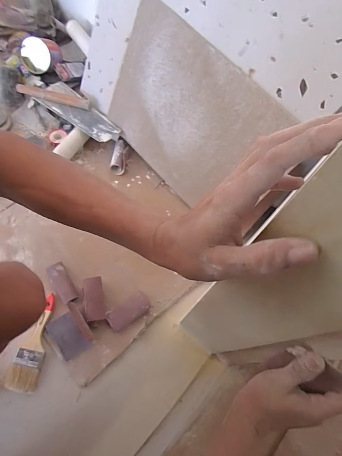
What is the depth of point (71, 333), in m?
0.649
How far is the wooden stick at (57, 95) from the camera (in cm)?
90.0
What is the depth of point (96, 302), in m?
0.682
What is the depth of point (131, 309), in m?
0.690
